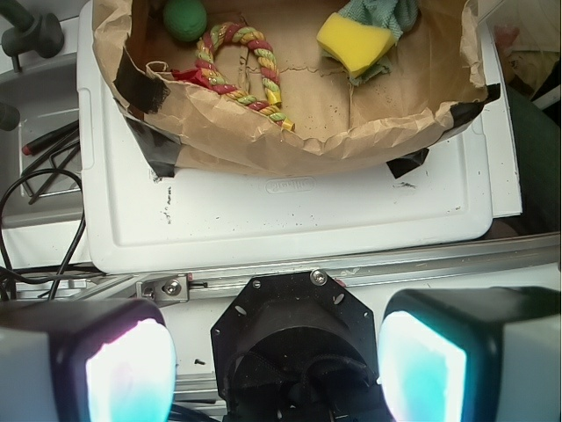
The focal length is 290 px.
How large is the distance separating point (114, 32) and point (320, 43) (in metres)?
0.17

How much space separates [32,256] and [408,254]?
1.359 feet

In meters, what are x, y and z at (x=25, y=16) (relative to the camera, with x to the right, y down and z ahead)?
(-0.255, -0.210, 0.265)

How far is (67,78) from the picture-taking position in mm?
334

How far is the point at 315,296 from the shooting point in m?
0.27

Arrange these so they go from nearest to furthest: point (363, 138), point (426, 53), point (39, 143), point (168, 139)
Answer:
1. point (363, 138)
2. point (168, 139)
3. point (426, 53)
4. point (39, 143)

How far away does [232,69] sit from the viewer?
0.942ft

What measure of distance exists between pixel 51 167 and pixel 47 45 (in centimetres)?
14.8

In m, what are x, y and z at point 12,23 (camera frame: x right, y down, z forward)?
(-0.266, -0.201, 0.260)

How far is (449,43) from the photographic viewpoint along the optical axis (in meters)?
0.22

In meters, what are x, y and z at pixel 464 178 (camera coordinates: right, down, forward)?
(0.203, -0.038, 0.288)

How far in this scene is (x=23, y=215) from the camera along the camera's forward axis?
0.32 metres

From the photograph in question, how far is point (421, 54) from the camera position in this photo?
268 millimetres

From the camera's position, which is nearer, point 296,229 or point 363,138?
point 363,138

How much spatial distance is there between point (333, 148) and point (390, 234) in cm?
16.5

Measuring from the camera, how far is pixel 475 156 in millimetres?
288

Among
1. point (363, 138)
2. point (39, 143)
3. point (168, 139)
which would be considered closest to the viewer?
point (363, 138)

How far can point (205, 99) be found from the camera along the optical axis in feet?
0.51

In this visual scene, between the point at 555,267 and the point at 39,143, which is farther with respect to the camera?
the point at 39,143

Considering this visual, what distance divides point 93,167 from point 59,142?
125 mm

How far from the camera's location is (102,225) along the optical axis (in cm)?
29.1

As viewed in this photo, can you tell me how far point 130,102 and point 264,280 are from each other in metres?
0.19

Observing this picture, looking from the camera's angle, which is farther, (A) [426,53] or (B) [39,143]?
(B) [39,143]
